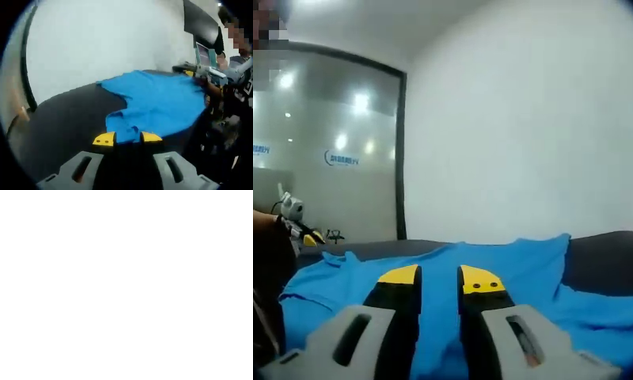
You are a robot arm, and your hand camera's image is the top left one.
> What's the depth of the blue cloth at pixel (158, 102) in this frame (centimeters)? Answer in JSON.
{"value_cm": 27.4}
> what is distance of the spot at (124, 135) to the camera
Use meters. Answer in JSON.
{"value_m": 0.173}
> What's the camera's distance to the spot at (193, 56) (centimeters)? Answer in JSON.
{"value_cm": 170.0}
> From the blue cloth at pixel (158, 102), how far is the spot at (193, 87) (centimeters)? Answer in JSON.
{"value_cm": 29.1}
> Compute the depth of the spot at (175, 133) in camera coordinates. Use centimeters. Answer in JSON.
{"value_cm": 15.5}
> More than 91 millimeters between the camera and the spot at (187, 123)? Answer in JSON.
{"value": true}
